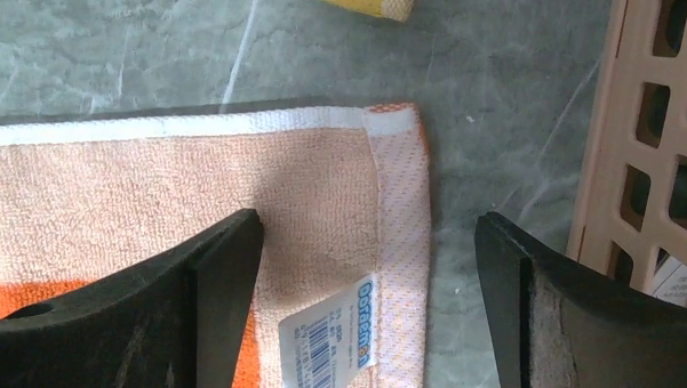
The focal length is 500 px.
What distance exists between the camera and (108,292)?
3.46 inches

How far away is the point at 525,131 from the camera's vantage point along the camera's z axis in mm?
140

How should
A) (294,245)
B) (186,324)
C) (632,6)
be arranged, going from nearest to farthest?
(186,324) < (632,6) < (294,245)

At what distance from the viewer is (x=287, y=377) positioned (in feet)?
0.450

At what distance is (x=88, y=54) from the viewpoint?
0.150m

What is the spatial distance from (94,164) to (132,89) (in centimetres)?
2.8

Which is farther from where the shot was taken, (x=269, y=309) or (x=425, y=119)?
(x=269, y=309)

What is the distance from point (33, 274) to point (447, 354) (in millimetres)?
140

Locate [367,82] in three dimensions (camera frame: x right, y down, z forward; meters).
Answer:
(0.007, -0.032, 0.141)

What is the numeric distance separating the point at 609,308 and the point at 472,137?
79 mm

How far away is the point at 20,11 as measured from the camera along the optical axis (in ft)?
0.487

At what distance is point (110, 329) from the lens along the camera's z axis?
0.072m

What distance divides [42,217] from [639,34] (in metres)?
0.185

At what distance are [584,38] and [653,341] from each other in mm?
105

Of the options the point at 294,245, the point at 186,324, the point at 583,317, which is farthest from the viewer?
the point at 294,245

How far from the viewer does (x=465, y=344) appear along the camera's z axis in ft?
0.537

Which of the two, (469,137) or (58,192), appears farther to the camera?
(58,192)

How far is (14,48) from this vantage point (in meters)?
0.152

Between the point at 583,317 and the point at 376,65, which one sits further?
the point at 376,65

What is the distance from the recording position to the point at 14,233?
17.2 centimetres

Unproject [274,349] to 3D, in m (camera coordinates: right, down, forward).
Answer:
(-0.022, 0.052, 0.173)

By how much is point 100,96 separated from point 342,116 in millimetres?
74

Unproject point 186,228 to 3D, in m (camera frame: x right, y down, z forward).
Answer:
(-0.049, 0.011, 0.164)
